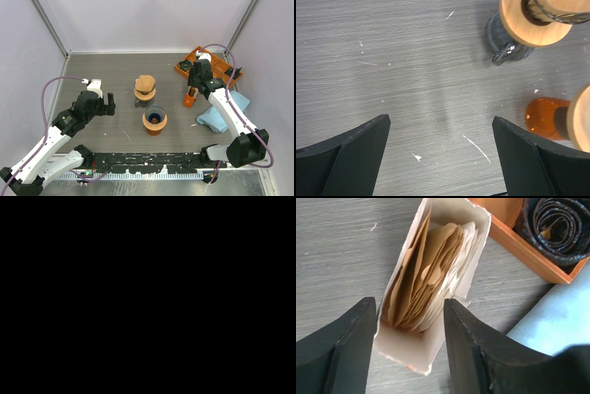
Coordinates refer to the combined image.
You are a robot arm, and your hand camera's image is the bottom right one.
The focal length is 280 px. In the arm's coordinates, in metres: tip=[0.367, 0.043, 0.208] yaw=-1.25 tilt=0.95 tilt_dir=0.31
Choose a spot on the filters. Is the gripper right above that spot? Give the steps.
Filters: at (430, 270)
Where the gripper would land: (407, 298)
Error right in the picture ≈ 0.020 m
Error up in the picture ≈ 0.024 m
Picture right, in the arm's axes = (cos(yaw), sin(yaw)) = (cos(-1.25), sin(-1.25)) = (0.315, -0.949)
Picture up, in the arm's axes = (-sin(yaw), cos(yaw)) = (0.949, 0.315)
Move = error right · picture right + error up · picture up = 0.020 · (0.315, -0.949) + 0.024 · (0.949, 0.315) = (0.029, -0.011) m
Goal = tip + move = (0.367, 0.043) + (0.029, -0.011) = (0.396, 0.032) m
Distance to move = √(0.029² + (-0.011)²) = 0.031 m
Lined up (within 0.02 m)? 0.031 ≥ 0.02, so no
